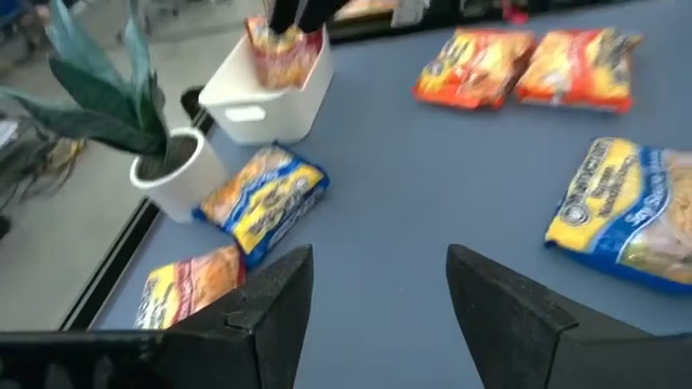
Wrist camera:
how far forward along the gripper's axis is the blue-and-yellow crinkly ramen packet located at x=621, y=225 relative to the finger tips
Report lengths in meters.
Around 0.150 m forward.
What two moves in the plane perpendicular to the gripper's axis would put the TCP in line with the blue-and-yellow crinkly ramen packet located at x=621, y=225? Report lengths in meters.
Move 0.201 m right and 0.057 m down.
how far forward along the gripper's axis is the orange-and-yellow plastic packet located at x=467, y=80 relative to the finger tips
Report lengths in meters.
Around 0.365 m forward.
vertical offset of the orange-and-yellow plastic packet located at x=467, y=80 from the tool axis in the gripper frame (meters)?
Estimate: 0.044 m up.
